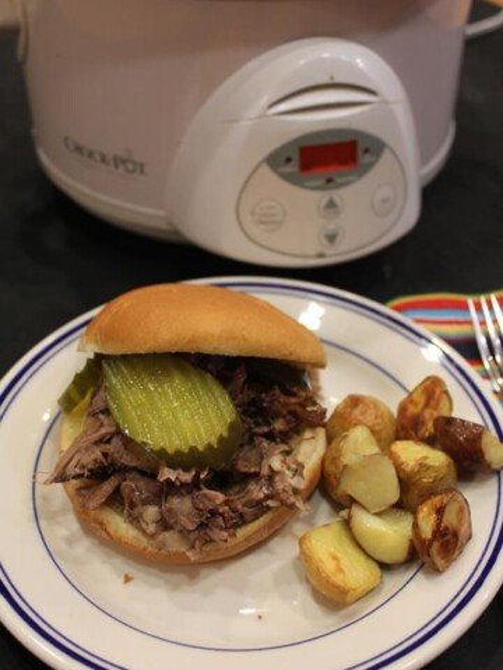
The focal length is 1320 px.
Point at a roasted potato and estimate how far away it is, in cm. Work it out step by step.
Pixel: (337, 563)
Opposite edges: (309, 531), (365, 593)
Apparent span = sqrt((365 - 309)^2 + (593 - 531)^2) = 84 px
Physical span ≈ 3.4 cm
Depth = focal length * physical span / apparent span = 1320 * 3.4 / 84 = 53.4 cm
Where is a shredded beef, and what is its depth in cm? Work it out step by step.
Pixel: (199, 489)
Opposite edges: (48, 480), (322, 422)
Apparent span = sqrt((322 - 48)^2 + (480 - 422)^2) = 280 px
Physical span ≈ 11.7 cm
Depth = focal length * physical span / apparent span = 1320 * 11.7 / 280 = 55.2 cm
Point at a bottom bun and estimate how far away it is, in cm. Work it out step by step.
Pixel: (175, 539)
Opposite edges: (85, 525), (312, 492)
Apparent span = sqrt((312 - 85)^2 + (525 - 492)^2) = 229 px
Physical span ≈ 9.5 cm
Depth = focal length * physical span / apparent span = 1320 * 9.5 / 229 = 54.8 cm
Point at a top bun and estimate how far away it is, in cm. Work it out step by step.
Pixel: (200, 325)
Opposite edges: (97, 317), (317, 339)
Apparent span = sqrt((317 - 97)^2 + (339 - 317)^2) = 221 px
Physical span ≈ 9.4 cm
Depth = focal length * physical span / apparent span = 1320 * 9.4 / 221 = 56.1 cm
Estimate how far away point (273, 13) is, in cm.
57.2
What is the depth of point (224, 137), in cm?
60.1
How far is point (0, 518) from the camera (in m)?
0.55
